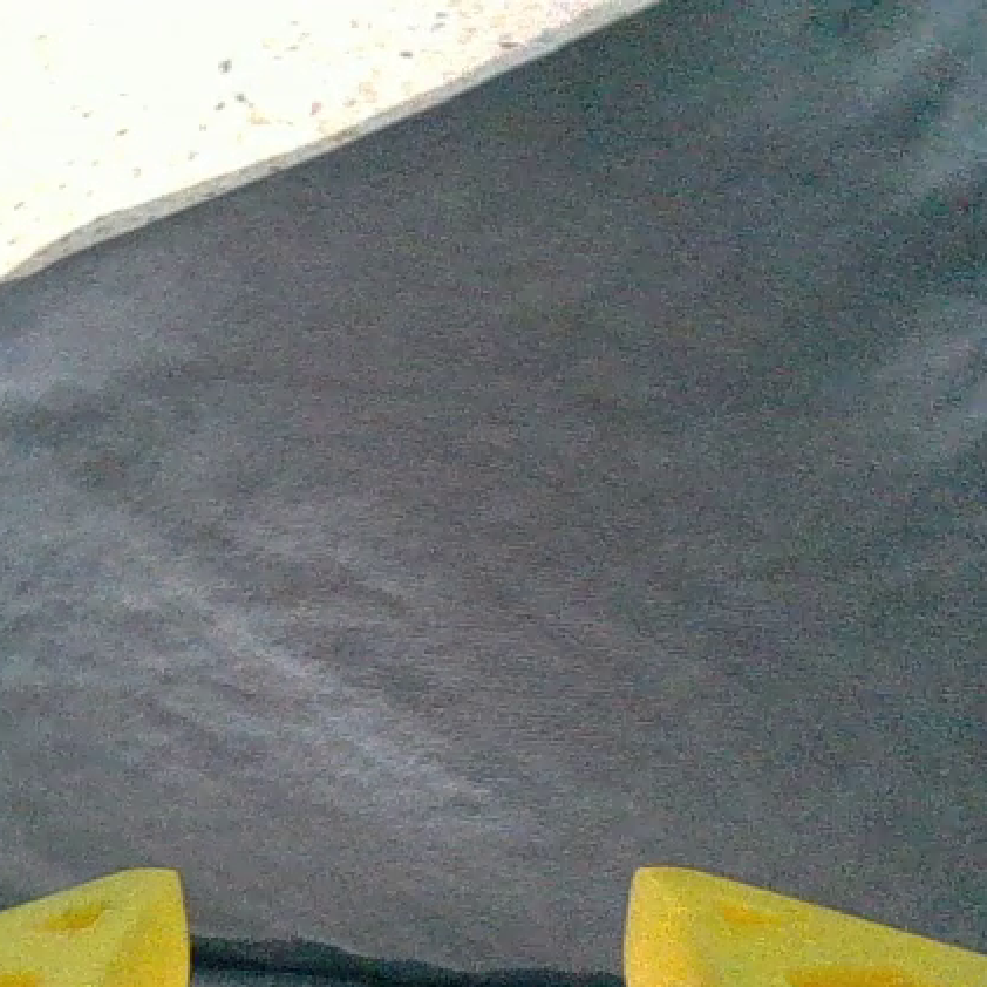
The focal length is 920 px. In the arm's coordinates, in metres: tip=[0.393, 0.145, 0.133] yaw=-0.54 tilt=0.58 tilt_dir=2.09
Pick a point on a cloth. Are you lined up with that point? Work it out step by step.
Cloth: at (582, 481)
Spot straight below the gripper: (682, 639)
Offset right in the picture: about -0.023 m
Offset up in the picture: about 0.033 m
Picture right, in the arm's axes = (cos(yaw), sin(yaw)) = (cos(-0.54), sin(-0.54)) = (0.858, -0.514)
Picture up, in the arm's axes = (-sin(yaw), cos(yaw)) = (0.514, 0.858)
Move = offset right * picture right + offset up * picture up = -0.023 * (0.858, -0.514) + 0.033 * (0.514, 0.858) = (-0.003, 0.040) m
Target = tip + move = (0.393, 0.145) + (-0.003, 0.040) = (0.390, 0.185) m
Distance to move = sqrt((-0.003)^2 + 0.040^2) = 0.040 m
Lined up (within 0.02 m)? 0.040 >= 0.02, so no
